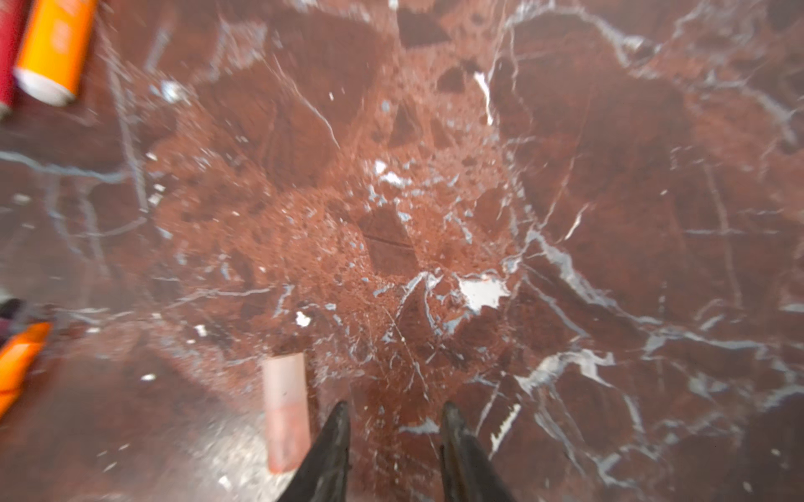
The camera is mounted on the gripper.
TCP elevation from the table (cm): 2
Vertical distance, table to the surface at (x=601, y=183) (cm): 0
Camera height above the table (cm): 12
